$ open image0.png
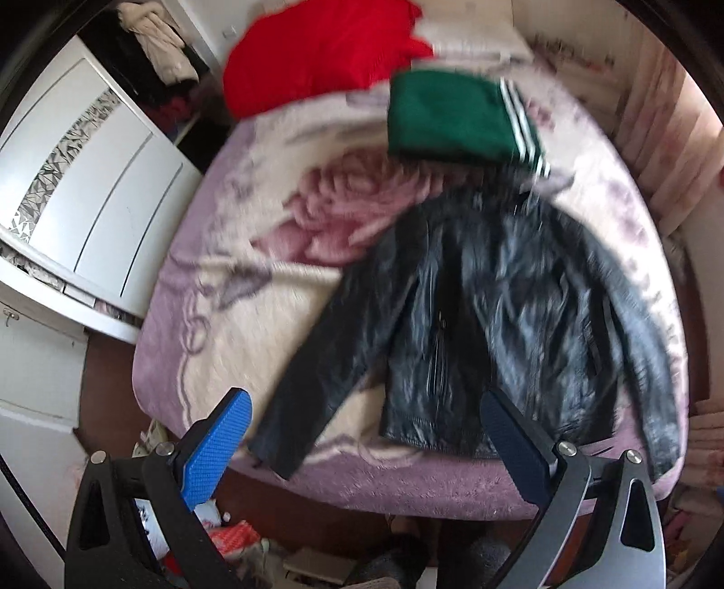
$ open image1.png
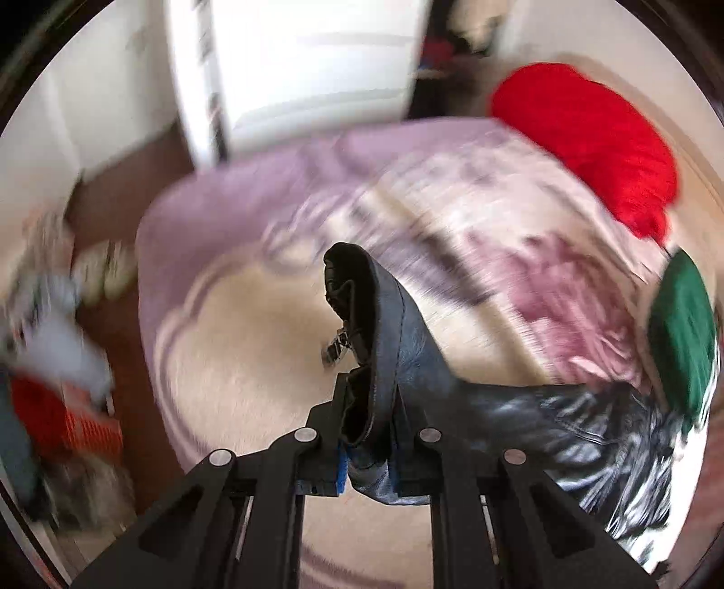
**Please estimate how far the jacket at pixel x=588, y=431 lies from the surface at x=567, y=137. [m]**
0.80 m

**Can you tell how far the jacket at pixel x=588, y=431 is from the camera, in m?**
0.21 m

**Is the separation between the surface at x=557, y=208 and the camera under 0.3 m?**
no

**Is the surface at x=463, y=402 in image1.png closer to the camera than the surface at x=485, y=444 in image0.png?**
yes

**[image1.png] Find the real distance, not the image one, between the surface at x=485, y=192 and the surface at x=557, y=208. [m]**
0.19 m

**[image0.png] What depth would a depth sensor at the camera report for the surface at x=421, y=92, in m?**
0.42 m

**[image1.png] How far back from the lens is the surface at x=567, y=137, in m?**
0.55 m

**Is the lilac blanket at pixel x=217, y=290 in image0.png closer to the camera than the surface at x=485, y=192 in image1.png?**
no

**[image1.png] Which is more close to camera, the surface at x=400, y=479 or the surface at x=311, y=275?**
the surface at x=400, y=479

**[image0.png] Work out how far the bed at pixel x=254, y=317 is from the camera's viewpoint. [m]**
0.48 m

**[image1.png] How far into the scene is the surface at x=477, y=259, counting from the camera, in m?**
0.36 m

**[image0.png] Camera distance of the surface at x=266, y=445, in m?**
0.38 m

